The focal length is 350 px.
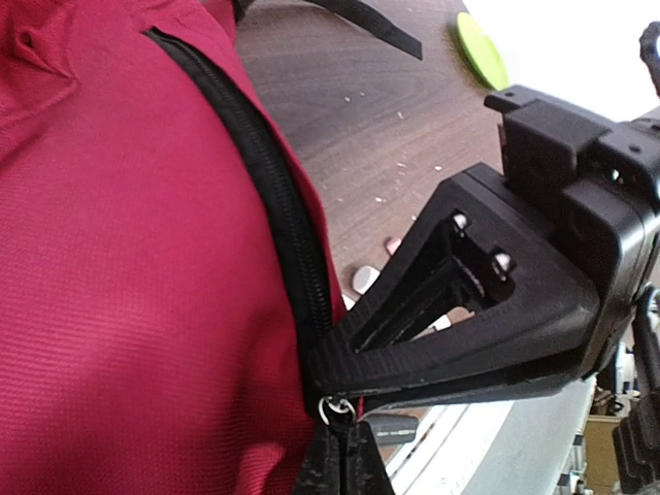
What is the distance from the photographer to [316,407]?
0.09m

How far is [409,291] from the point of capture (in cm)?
10.6

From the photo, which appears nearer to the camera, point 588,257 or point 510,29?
point 588,257

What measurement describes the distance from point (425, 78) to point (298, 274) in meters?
0.35

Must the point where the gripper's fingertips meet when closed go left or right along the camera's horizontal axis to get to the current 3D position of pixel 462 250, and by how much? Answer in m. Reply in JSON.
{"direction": "right", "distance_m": 0.037}

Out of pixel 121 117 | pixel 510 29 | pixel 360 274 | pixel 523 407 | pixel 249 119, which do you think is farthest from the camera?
pixel 510 29

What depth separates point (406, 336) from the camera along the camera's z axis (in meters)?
0.11

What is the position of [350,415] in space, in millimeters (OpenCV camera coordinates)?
(3, 44, 90)

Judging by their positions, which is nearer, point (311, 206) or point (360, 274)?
point (311, 206)

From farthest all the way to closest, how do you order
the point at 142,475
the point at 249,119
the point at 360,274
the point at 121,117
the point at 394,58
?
the point at 394,58, the point at 360,274, the point at 249,119, the point at 121,117, the point at 142,475

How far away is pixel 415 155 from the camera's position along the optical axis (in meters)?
0.32

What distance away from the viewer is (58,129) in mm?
70

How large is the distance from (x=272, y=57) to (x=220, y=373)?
23.7cm

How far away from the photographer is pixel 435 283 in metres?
0.11

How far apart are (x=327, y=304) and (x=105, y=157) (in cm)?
7.9

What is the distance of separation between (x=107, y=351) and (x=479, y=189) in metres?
0.11

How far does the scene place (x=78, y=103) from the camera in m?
0.08

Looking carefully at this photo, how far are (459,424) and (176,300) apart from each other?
331 mm

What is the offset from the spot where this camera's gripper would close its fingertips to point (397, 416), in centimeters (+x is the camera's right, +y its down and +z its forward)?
(4.6, 7.3, 16.2)

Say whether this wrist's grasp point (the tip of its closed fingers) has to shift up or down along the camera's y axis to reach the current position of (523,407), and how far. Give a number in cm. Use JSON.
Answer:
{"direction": "down", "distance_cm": 15.9}

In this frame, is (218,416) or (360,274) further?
(360,274)

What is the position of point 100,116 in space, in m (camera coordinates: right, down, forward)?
(-0.069, -0.041, 0.079)

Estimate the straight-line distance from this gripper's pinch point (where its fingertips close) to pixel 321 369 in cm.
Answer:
2.2

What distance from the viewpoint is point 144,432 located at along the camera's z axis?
6.2cm

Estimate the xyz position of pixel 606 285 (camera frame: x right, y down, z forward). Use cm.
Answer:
(6.1, 0.6, 6.2)

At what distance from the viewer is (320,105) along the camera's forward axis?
0.25m
